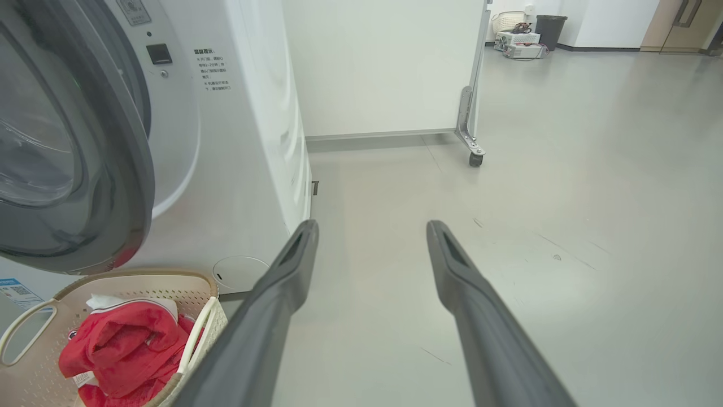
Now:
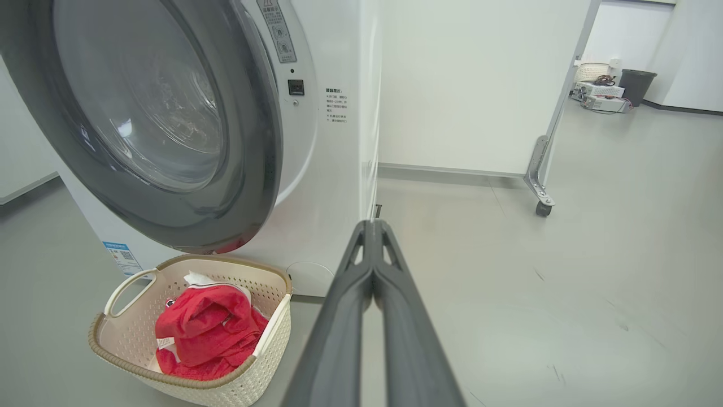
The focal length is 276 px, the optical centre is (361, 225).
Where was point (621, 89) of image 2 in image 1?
[537, 35]
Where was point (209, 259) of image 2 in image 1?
[115, 275]
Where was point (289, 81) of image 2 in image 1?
[149, 47]
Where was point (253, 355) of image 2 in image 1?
[178, 372]
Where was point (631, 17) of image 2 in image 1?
out of view
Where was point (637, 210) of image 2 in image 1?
[560, 148]
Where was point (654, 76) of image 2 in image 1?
[565, 19]
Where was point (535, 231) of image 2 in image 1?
[471, 183]
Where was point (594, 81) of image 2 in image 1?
[512, 30]
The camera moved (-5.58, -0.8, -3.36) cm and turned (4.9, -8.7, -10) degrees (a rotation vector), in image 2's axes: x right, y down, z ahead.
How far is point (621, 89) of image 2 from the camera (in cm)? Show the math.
In image 1: (537, 35)
Lens distortion: too large to triangulate
Depth by eye ≈ 237.2 cm
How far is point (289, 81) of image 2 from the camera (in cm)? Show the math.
In image 1: (149, 47)
Lens distortion: too large to triangulate
Depth by eye ≈ 38.8 cm
